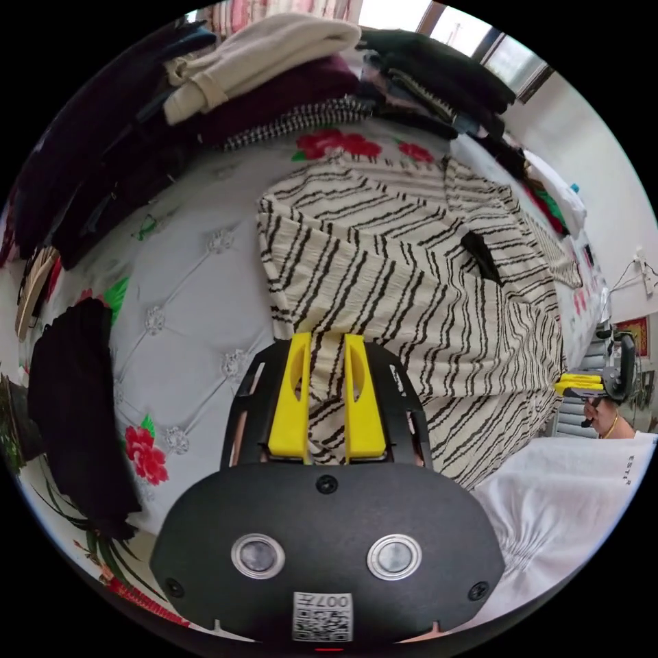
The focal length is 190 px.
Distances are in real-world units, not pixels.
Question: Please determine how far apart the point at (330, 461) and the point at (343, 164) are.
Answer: 34.9 centimetres

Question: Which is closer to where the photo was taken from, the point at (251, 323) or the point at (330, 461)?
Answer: The point at (330, 461)

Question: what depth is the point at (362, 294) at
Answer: 16.0 centimetres

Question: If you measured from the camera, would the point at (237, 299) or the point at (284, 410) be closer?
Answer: The point at (284, 410)

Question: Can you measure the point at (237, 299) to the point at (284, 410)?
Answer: 13.6 centimetres

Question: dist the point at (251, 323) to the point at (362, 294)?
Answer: 10.2 centimetres

